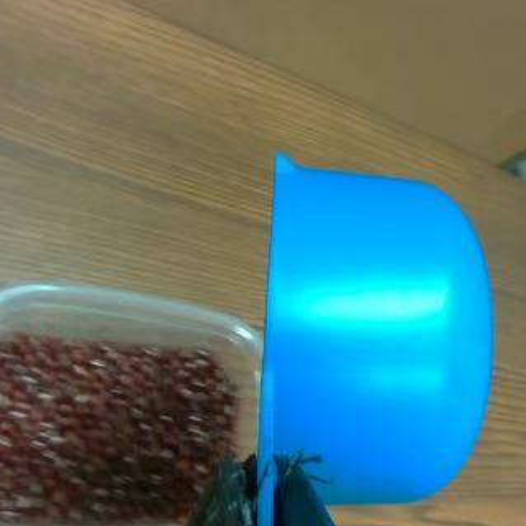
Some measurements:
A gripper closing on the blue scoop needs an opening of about 43 millimeters.
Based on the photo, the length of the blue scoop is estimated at 68 millimeters.
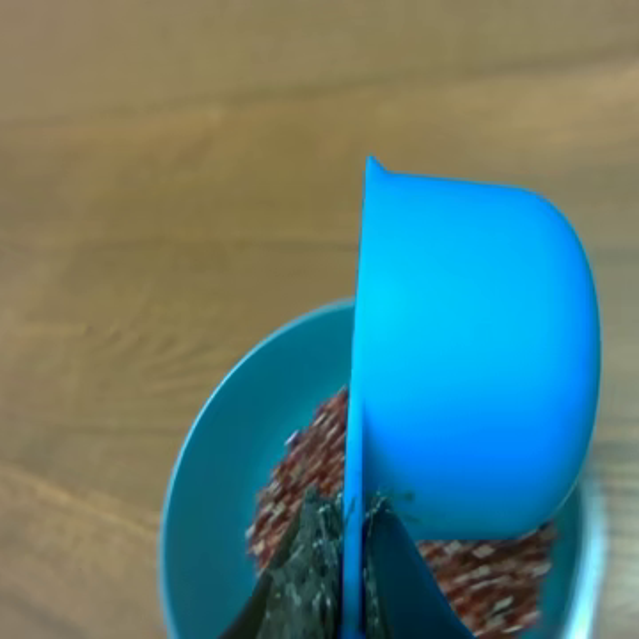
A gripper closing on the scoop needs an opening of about 44 millimeters.
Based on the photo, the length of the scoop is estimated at 70 millimeters.
